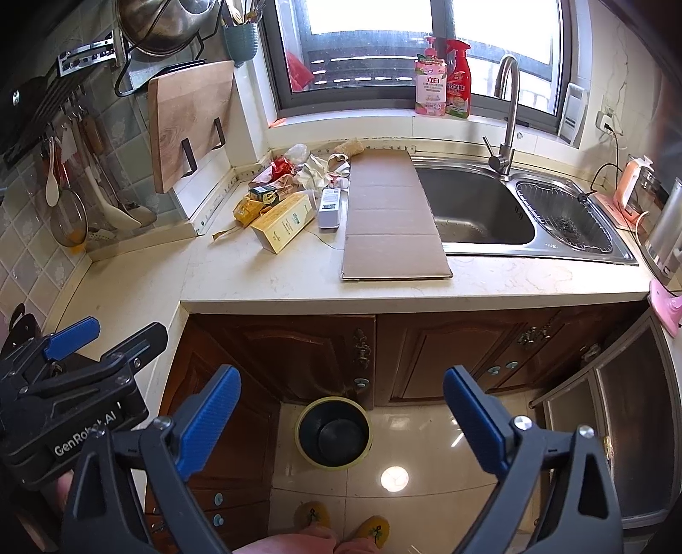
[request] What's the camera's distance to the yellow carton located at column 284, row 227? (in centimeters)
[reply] roughly 44.4cm
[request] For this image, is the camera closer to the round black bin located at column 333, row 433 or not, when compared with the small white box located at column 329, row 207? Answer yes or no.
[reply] no
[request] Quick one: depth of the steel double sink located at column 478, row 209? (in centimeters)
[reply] roughly 69.4cm
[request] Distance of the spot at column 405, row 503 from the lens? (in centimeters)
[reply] roughly 71.3cm
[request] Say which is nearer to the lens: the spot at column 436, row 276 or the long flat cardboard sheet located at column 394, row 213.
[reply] the spot at column 436, row 276
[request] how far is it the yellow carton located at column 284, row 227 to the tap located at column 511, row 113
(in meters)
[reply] roughly 0.651m
